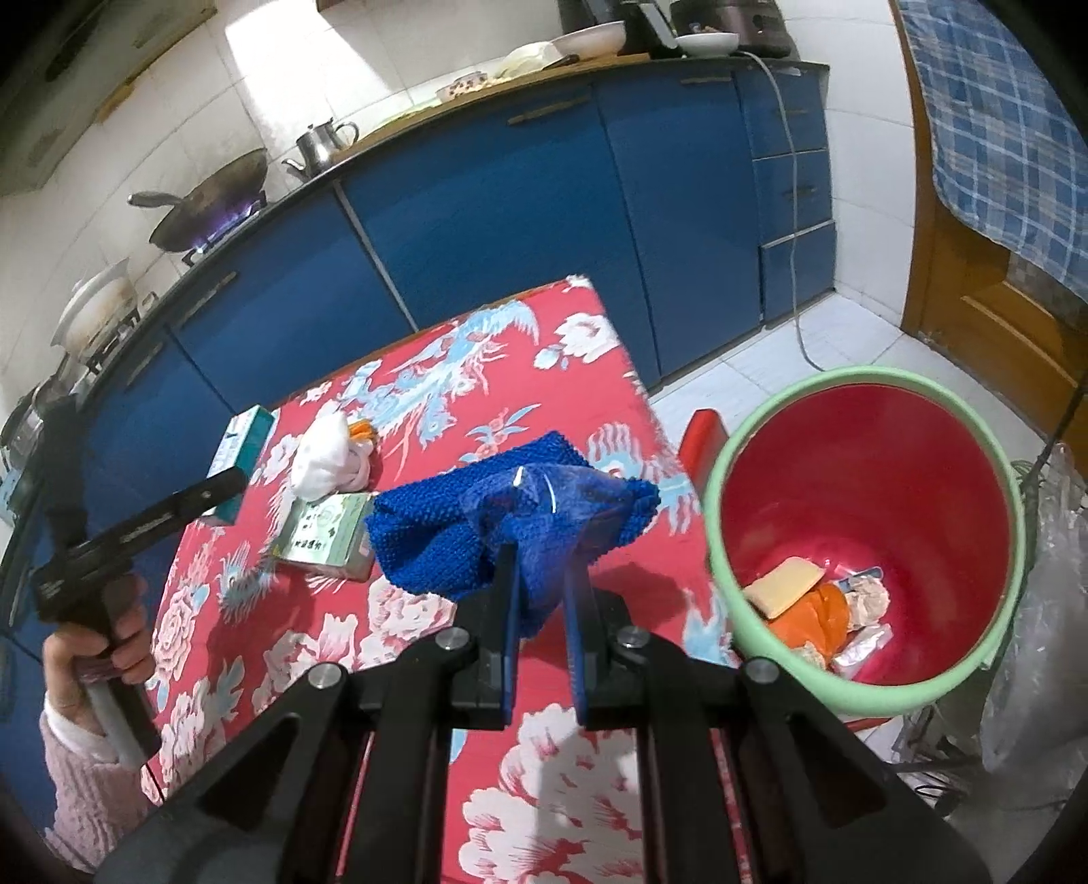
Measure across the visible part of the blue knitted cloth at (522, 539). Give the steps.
Real span ≈ 5.1 cm
Edge pixels: (493, 456), (549, 614)
Span in pixels = √((549 − 493)² + (614 − 456)²) = 168 px
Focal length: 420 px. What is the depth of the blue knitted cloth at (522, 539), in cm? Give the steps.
Depth = focal length × real span ÷ span in pixels = 420 × 5.1 ÷ 168 = 12.8 cm
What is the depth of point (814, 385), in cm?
26.5
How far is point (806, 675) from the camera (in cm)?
14.7
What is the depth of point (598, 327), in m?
0.345
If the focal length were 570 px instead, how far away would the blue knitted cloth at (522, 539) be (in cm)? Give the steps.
Depth = focal length × real span ÷ span in pixels = 570 × 5.1 ÷ 168 = 17.3 cm
